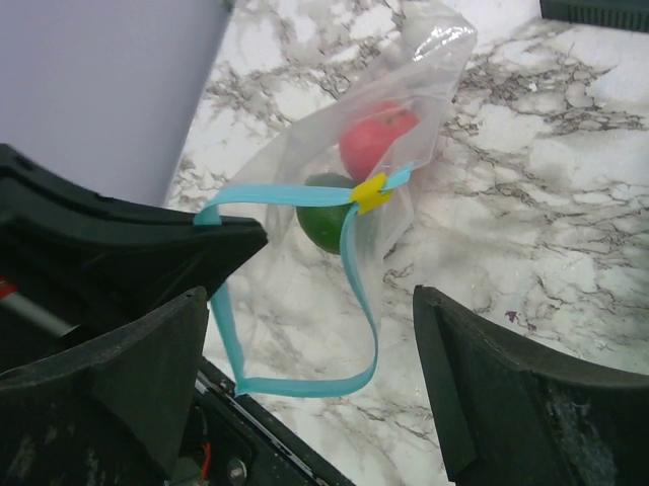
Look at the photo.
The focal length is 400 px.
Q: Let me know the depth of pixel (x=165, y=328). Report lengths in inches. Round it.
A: ~4 in
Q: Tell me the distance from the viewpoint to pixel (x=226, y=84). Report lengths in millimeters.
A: ~579 mm
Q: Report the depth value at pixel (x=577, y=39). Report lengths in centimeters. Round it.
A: ~33 cm
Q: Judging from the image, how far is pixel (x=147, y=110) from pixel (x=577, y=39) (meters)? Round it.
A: ~0.56 m
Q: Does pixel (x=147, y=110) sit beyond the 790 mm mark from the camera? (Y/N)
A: N
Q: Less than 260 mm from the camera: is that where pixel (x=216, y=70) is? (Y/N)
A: N
